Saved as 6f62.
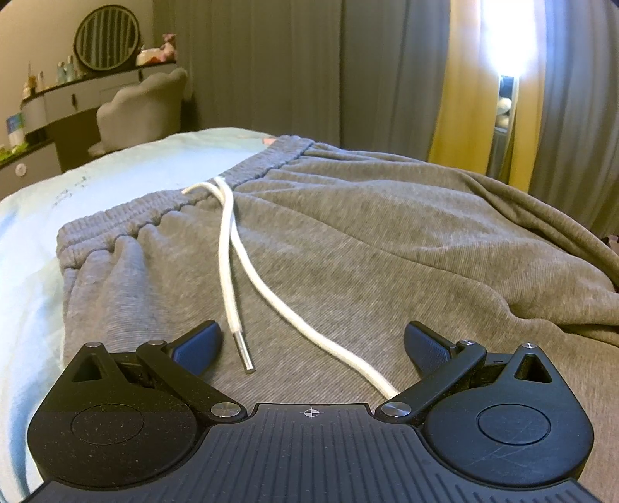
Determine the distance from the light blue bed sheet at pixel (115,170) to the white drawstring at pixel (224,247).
12 inches
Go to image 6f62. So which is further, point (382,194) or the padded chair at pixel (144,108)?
The padded chair at pixel (144,108)
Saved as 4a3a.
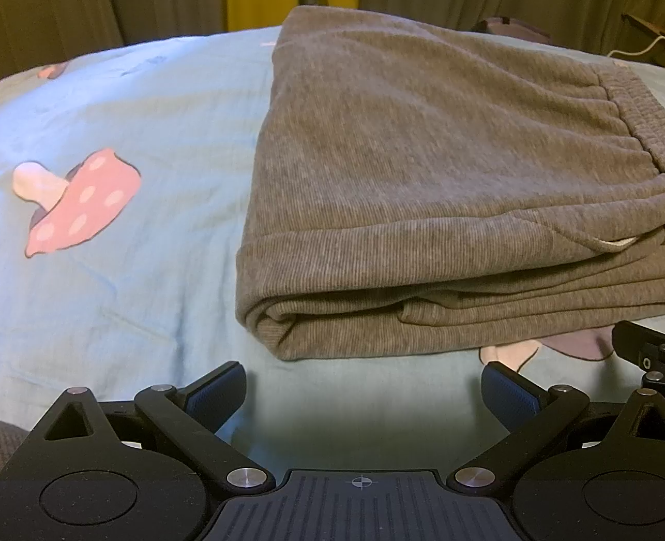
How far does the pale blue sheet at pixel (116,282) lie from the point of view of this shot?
7 inches
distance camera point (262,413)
6 inches
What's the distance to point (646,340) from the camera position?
4 inches
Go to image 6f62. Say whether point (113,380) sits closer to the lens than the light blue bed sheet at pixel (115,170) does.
Yes
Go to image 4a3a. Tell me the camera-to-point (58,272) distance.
8 inches
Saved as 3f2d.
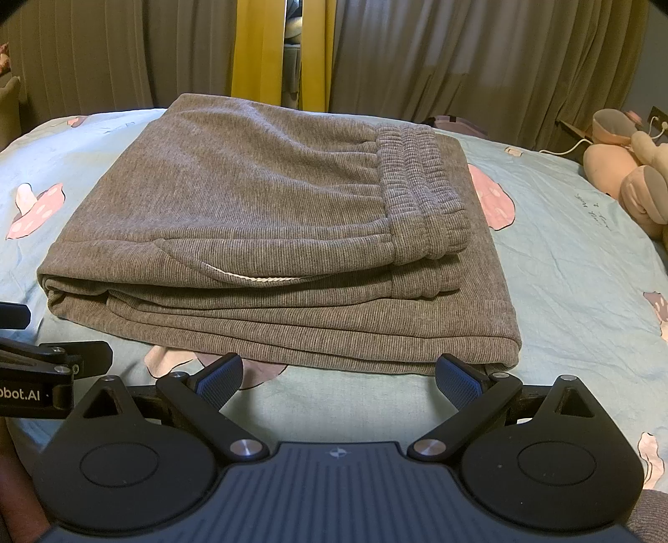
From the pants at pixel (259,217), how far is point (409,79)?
42 inches
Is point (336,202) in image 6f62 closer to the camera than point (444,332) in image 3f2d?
No
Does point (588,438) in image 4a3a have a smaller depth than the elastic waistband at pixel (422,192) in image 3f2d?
Yes
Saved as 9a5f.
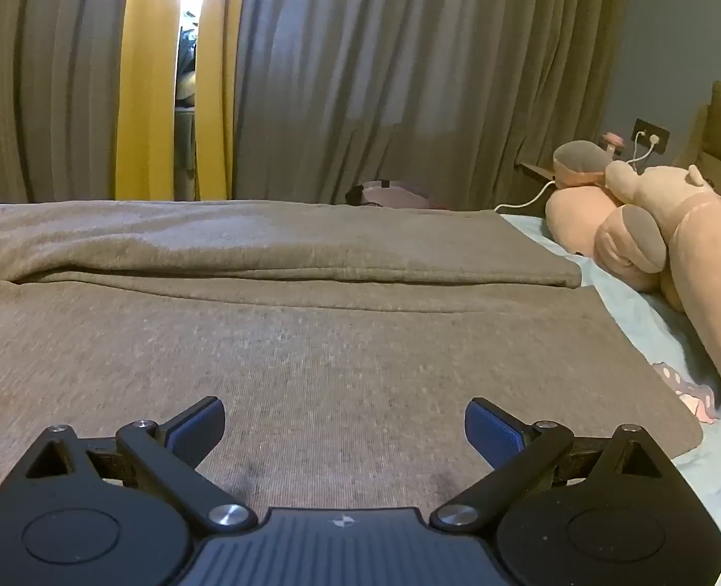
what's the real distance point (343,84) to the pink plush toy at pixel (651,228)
36 inches
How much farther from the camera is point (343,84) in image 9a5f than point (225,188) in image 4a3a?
31 inches
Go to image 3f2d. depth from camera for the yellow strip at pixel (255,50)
32 inches
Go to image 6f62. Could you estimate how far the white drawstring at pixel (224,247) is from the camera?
7 inches
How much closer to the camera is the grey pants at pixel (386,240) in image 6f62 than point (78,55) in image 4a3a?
25 inches
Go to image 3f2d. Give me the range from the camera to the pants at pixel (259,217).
7 inches
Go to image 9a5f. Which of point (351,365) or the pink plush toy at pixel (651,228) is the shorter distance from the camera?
Point (351,365)
